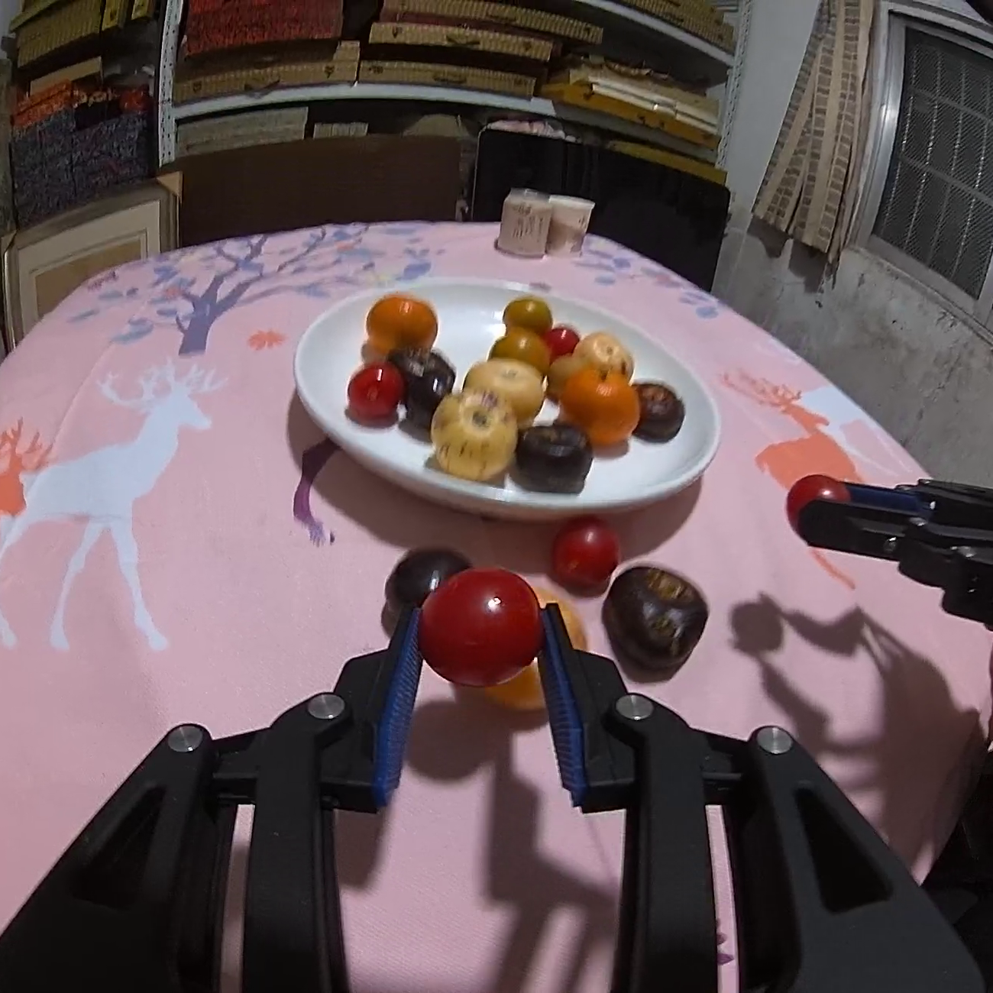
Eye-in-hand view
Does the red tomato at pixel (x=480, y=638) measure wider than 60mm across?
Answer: no
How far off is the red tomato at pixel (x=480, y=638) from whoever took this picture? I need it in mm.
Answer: Close to 107mm.
